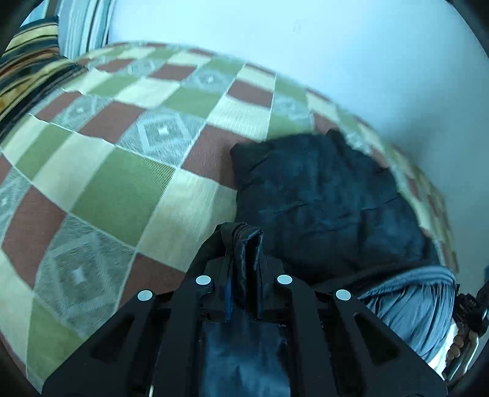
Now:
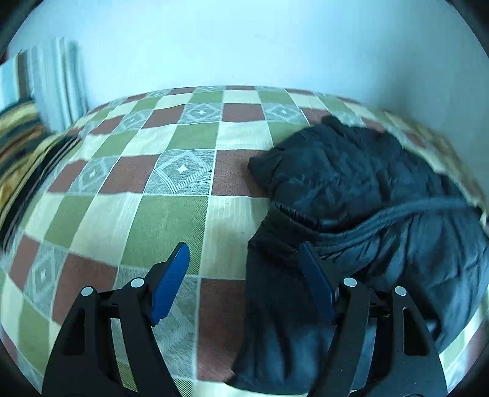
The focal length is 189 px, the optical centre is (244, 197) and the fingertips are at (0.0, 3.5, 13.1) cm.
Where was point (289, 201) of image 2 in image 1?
[255, 206]
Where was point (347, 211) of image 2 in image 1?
[313, 241]
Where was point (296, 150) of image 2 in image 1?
[286, 153]
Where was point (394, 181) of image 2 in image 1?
[377, 227]
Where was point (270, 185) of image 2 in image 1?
[243, 180]
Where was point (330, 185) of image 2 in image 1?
[307, 206]
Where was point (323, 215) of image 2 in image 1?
[287, 234]
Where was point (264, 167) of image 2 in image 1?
[246, 158]
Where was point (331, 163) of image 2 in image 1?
[318, 183]
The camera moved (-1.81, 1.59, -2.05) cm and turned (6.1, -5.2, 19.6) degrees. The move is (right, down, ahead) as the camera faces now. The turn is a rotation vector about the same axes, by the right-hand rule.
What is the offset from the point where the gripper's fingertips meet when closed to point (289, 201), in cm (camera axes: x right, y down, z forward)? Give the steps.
Same point in image 1: (255, 206)
Lens distortion: small
Corrected for the turn = (255, 206) rotated by (-6.1, 5.2, -19.6) degrees = (278, 219)
Parallax in y = 219 − 201 = 18 px
Pixels from centre = 219 − 197 = 22 px
Depth = (focal length × move down − pixels from centre × move ahead) / parallax = (189 × 1.59 − 22 × (-2.05)) / 18 = (300.51 − (-45.1)) / 18 = 345.61 / 18 = 19.2 cm
Right of the camera = (x − centre x) × depth / focal length = (289 − 244) × 19.2 / 189 = 4.6 cm
Down from the camera = (y − centre y) × depth / focal length = (201 − 197) × 19.2 / 189 = 0.4 cm
From the fingertips = (right, down, depth) − fingertips = (4.6, 0.4, 19.2) − (0.0, 3.5, 13.1) = (4.6, -3.1, 6.1) cm
Between the fingers? no
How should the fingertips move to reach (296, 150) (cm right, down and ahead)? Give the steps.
Same point in image 1: (286, 153)
Lens distortion: small
Corrected for the turn = (286, 153) rotated by (-6.1, 5.2, -19.6) degrees = (289, 158)
Parallax in y = 158 − 150 = 8 px, too small to triangulate
Estimated depth ≈ 24.9 cm
Right of the camera ≈ 7.2 cm
Down from the camera ≈ -6.5 cm
From the fingertips = (right, down, depth) − fingertips = (7.2, -6.5, 24.9) − (0.0, 3.5, 13.1) = (7.2, -10.0, 11.8) cm
Between the fingers? no
